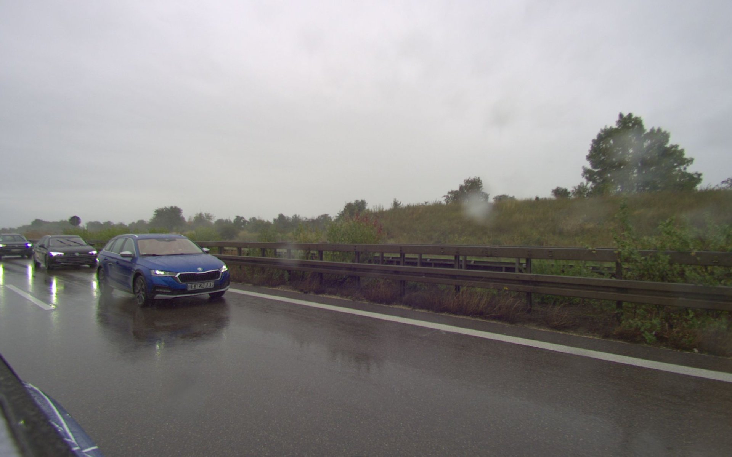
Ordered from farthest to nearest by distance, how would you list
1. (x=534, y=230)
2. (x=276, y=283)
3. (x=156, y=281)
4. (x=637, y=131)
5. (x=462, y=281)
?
1. (x=637, y=131)
2. (x=534, y=230)
3. (x=276, y=283)
4. (x=156, y=281)
5. (x=462, y=281)

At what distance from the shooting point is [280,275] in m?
11.7

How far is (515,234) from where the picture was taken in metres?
32.0

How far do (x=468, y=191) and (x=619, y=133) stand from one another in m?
37.2

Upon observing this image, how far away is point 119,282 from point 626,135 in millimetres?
49787

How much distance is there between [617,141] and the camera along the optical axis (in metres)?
43.2

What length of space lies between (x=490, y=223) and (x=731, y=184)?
17576 mm

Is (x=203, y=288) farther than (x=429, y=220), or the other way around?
(x=429, y=220)

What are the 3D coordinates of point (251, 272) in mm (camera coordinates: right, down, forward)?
(-3452, 1400, 12011)

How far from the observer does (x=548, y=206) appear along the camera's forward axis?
1369 inches

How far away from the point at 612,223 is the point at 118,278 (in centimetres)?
3190

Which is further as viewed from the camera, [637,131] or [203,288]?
[637,131]

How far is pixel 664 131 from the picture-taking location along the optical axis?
41779 mm

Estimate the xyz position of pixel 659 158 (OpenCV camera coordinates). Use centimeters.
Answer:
(3245, -719, 4120)

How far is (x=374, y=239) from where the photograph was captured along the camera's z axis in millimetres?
9377

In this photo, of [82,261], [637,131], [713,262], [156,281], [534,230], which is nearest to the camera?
[713,262]

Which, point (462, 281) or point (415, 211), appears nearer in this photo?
point (462, 281)

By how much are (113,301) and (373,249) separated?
19.6 feet

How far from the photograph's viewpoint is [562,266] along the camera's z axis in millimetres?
7605

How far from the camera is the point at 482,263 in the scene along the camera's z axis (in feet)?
31.9

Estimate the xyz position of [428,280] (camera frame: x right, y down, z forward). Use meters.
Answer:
(1.34, 1.02, 7.48)

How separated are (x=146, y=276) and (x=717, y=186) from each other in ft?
125

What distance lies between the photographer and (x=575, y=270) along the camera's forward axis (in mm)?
7227
